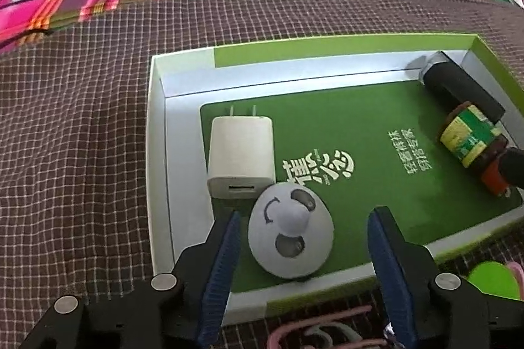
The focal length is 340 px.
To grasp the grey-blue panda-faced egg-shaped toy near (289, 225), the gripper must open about 38mm.
